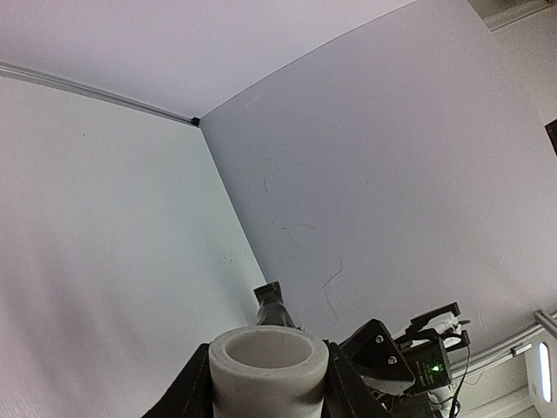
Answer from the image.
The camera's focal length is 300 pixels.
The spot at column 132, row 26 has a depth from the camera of 17.9 inches.
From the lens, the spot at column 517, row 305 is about 24.7 inches away.
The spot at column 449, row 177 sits 27.7 inches from the camera.
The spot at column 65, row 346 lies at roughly 11.2 inches from the camera.
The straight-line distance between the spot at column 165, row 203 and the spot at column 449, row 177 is 28.3 inches.
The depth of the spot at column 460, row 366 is 26.3 inches.
